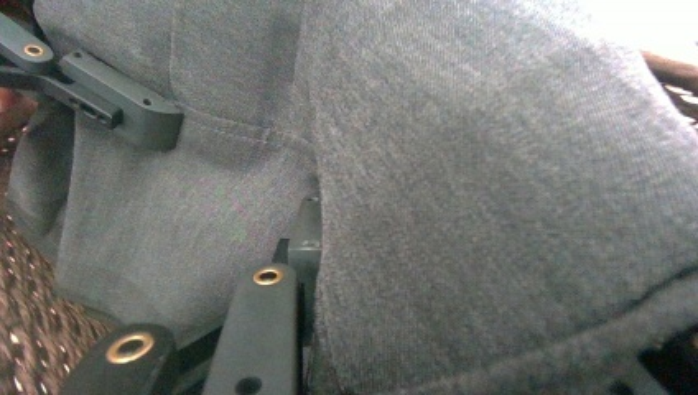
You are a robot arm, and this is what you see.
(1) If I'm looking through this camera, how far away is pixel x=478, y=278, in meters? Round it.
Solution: 0.06 meters
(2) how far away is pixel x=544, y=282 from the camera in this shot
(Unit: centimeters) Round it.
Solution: 6 centimeters
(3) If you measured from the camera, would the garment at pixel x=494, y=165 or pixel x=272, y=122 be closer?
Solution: The garment at pixel x=494, y=165
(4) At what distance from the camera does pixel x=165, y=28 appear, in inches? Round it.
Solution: 4 inches
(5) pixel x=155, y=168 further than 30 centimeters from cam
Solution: No
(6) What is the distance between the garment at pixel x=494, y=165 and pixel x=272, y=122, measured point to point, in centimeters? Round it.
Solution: 8 centimeters
